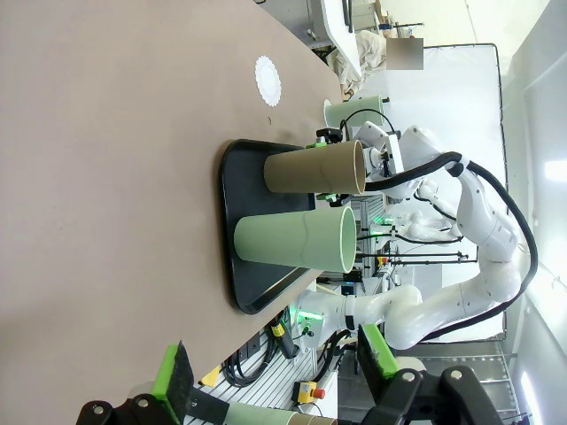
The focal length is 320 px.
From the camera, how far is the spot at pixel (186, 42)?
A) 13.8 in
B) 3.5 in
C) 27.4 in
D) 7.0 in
A)
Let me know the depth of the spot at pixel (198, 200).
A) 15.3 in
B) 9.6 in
A)
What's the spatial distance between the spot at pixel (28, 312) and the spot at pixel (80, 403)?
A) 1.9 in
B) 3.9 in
B)
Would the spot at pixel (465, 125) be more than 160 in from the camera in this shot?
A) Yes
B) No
B)
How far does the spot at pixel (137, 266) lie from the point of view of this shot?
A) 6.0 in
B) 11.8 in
B)
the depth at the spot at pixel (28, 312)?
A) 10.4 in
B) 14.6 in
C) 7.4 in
C)
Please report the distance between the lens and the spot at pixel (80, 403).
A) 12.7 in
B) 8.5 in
B)
